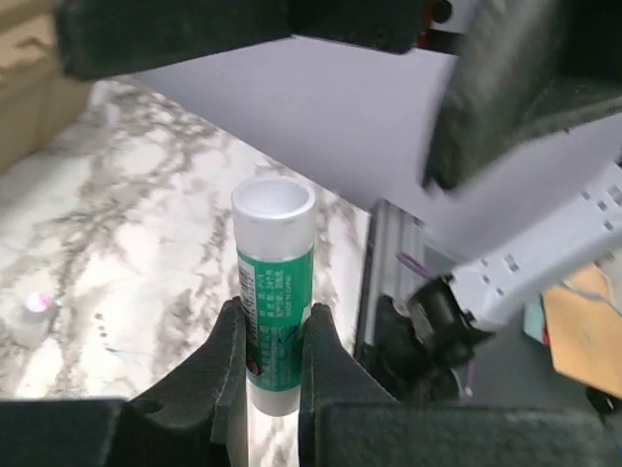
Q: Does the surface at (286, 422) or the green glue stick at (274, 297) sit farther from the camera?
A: The surface at (286, 422), by depth.
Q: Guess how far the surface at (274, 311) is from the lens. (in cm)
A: About 12.3 cm from the camera.
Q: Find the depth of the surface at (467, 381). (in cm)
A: I'd estimate 65.5 cm.
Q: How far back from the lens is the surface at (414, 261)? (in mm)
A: Its depth is about 766 mm.
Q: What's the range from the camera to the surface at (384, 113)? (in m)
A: I'd estimate 0.721 m.
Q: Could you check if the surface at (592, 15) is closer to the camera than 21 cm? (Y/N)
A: Y.
